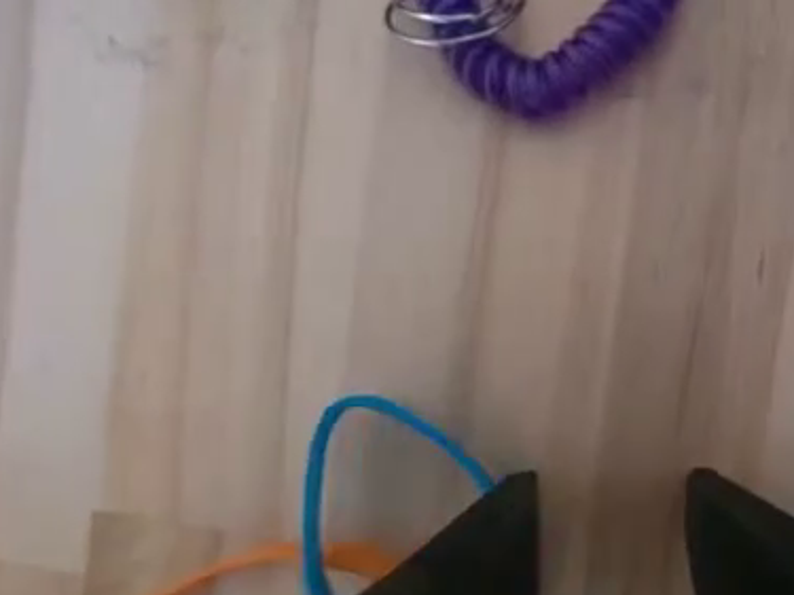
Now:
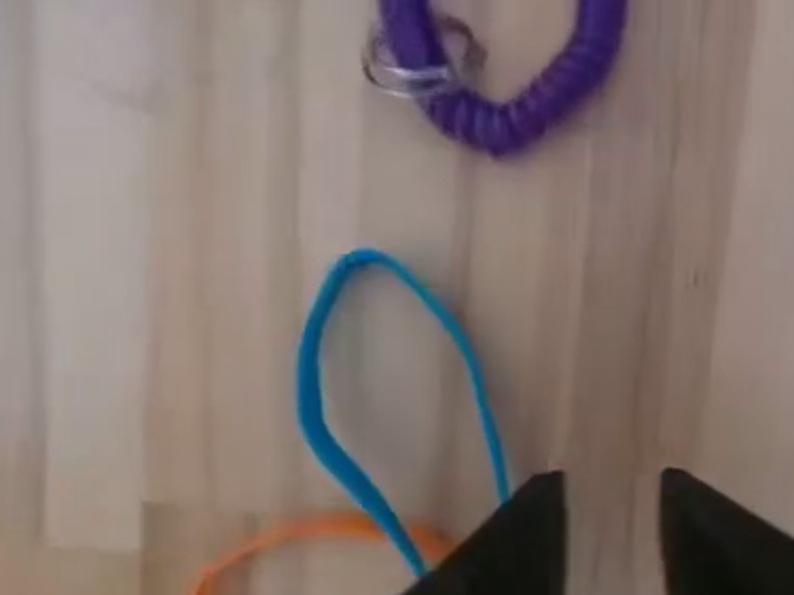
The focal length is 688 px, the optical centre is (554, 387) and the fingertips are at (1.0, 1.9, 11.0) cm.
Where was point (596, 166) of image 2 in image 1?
[646, 138]
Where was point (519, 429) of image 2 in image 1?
[544, 446]
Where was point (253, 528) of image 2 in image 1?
[216, 550]
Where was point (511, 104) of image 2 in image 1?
[549, 57]
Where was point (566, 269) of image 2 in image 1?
[604, 258]
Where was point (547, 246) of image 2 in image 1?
[589, 228]
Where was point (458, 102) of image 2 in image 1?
[488, 55]
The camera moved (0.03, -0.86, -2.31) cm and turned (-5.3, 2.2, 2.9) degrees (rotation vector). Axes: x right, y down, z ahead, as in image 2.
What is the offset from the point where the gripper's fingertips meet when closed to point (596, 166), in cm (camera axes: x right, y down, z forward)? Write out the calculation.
In image 1: (646, 138)
Lens distortion: small
With the camera's turn undone = (646, 138) rotated by (5.3, -2.2, -2.9) degrees = (608, 61)
Shift in y = 61 - 166 = -105 px
Pixels from centre = 61 - 387 = -326 px
Depth = (focal length × move down - pixels from centre × move ahead) / shift = (688 × (-0.86) - (-326) × (-2.31)) / (-105) = (-591.68 - 753.06) / (-105) = -1344.74 / (-105) = 12.8 cm
Right of the camera = (x - centre x) × depth / focal length = (596 - 554) × 12.8 / 688 = 0.8 cm
Down from the camera = (y - centre y) × depth / focal length = (166 - 387) × 12.8 / 688 = -4.1 cm
From the fingertips = (right, down, depth) - fingertips = (0.8, -4.1, 12.8) - (1.0, 1.9, 11.0) = (-0.2, -6.0, 1.8) cm
Between the fingers? no
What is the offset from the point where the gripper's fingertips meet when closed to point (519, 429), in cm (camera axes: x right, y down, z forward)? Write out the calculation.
In image 1: (544, 446)
Lens distortion: small
With the camera's turn undone = (544, 446) rotated by (5.3, -2.2, -2.9) degrees = (519, 383)
Shift in y = 383 - 429 = -46 px
Pixels from centre = 383 - 387 = -4 px
Depth = (focal length × move down - pixels from centre × move ahead) / shift = (688 × (-0.86) - (-4) × (-2.31)) / (-46) = (-591.68 - 9.24) / (-46) = -600.92 / (-46) = 13.1 cm
Right of the camera = (x - centre x) × depth / focal length = (519 - 554) × 13.1 / 688 = -0.7 cm
Down from the camera = (y - centre y) × depth / focal length = (429 - 387) × 13.1 / 688 = 0.8 cm
From the fingertips = (right, down, depth) - fingertips = (-0.7, 0.8, 13.1) - (1.0, 1.9, 11.0) = (-1.7, -1.1, 2.1) cm
Between the fingers? no
